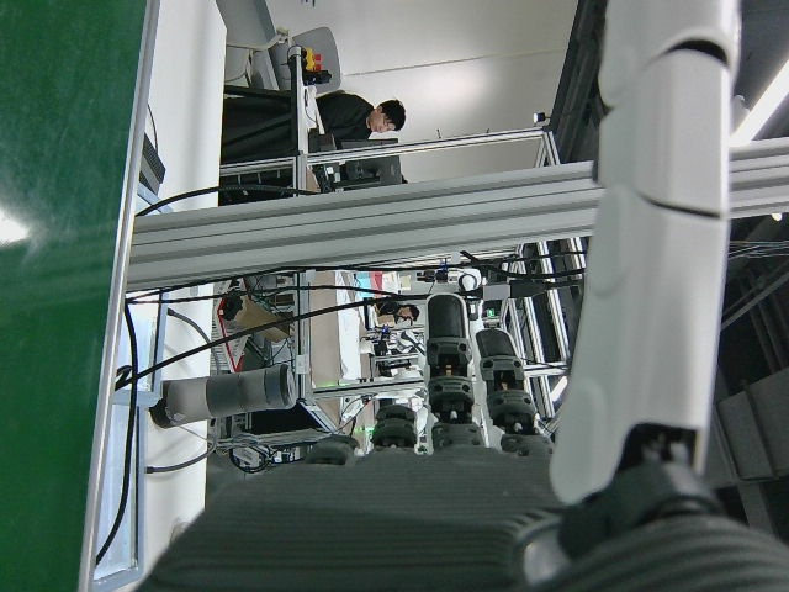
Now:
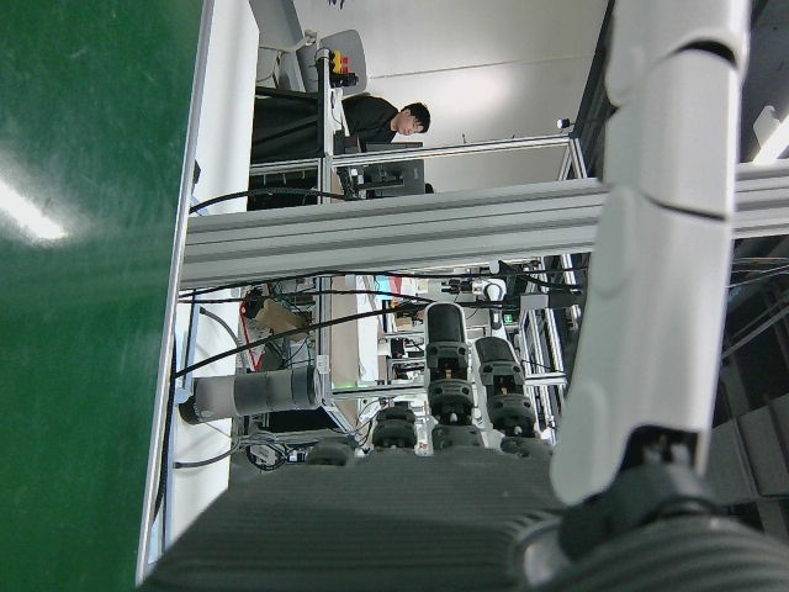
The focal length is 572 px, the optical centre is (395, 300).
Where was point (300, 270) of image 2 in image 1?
[259, 268]
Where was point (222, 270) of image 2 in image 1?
[180, 271]
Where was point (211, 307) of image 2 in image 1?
[180, 308]
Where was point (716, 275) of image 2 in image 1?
moved
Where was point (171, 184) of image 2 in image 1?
[115, 183]
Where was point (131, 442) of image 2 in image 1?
[72, 447]
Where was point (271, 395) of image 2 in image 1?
[245, 396]
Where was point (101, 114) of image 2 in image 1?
[31, 111]
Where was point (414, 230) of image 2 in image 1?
[374, 224]
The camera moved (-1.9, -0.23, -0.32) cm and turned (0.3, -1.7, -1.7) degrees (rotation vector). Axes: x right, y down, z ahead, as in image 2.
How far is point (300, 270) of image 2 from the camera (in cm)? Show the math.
Match in image 1: (259, 268)
Lens distortion: small
With the camera's turn undone = (259, 268) rotated by (-0.3, 1.7, 1.7) degrees = (278, 267)
Shift in x = 278 - 300 = -22 px
Pixels from centre = 278 - 395 = -117 px
Depth = (focal length · move right - pixels from centre · move ahead) / shift = (572 · (-1.9) - (-117) · (-0.32)) / (-22) = (-1086.8 - 37.44) / (-22) = -1124.24 / (-22) = 51.1 cm
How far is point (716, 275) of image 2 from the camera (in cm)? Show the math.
Match in image 1: it moved, so can't triangulate
Depth by eye ≈ 9.0 cm
